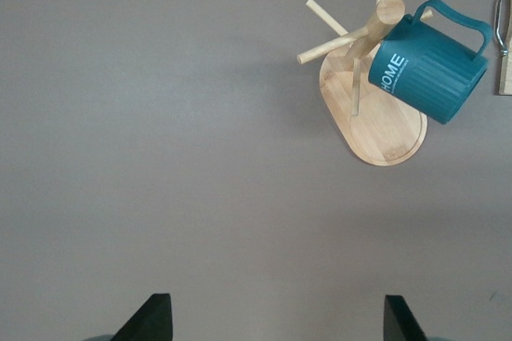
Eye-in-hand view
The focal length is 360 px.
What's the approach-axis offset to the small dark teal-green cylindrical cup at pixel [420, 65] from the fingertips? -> The axial distance from the jaws to the small dark teal-green cylindrical cup at pixel [420, 65] is 201 millimetres.
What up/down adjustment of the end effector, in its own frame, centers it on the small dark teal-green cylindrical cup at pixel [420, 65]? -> The gripper's vertical error to the small dark teal-green cylindrical cup at pixel [420, 65], expressed in its own frame, is 158 millimetres up.
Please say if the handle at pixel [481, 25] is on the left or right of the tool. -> The handle at pixel [481, 25] is positioned to the gripper's right.
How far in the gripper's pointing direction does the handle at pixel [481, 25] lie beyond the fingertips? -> Moving straight along its axis, the tool tip reaches the level of the handle at pixel [481, 25] after 179 millimetres.
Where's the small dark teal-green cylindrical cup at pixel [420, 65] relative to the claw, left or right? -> With the gripper as reference, the small dark teal-green cylindrical cup at pixel [420, 65] sits to the right.
